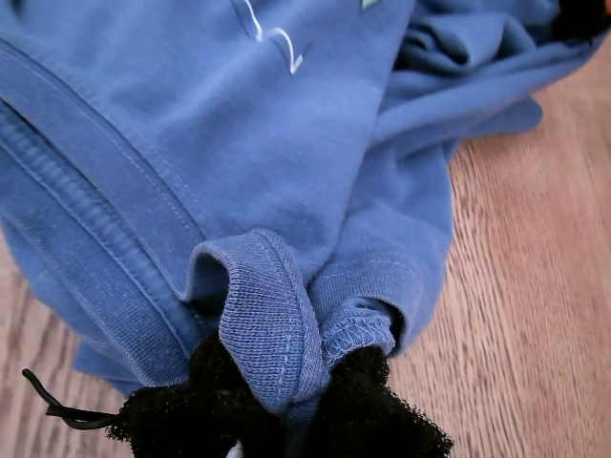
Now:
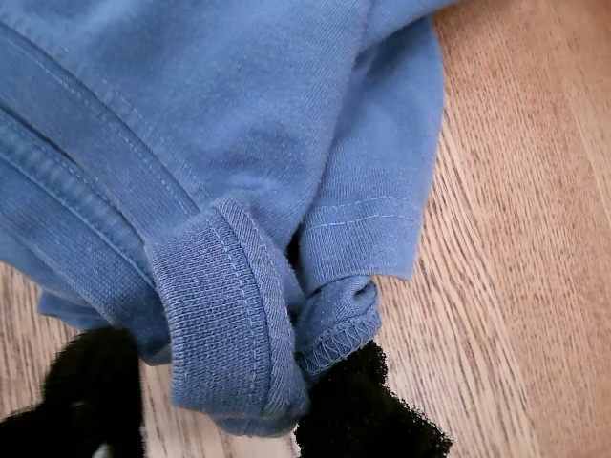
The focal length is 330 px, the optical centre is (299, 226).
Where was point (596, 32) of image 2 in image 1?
out of view
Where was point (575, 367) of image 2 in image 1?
out of view
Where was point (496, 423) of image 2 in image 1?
out of view
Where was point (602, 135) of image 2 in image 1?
out of view
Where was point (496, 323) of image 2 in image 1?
out of view
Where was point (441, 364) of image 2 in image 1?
out of view
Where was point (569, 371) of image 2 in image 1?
out of view
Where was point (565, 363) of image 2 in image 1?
out of view
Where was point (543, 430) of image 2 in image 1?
out of view
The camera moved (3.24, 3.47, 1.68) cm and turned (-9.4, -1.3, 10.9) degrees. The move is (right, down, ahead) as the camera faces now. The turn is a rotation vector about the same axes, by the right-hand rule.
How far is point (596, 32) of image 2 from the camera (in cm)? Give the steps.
Match in image 1: out of view, so can't triangulate
Depth ≈ 17.6 cm
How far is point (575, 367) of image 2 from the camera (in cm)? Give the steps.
Match in image 1: out of view, so can't triangulate
Depth ≈ 13.9 cm
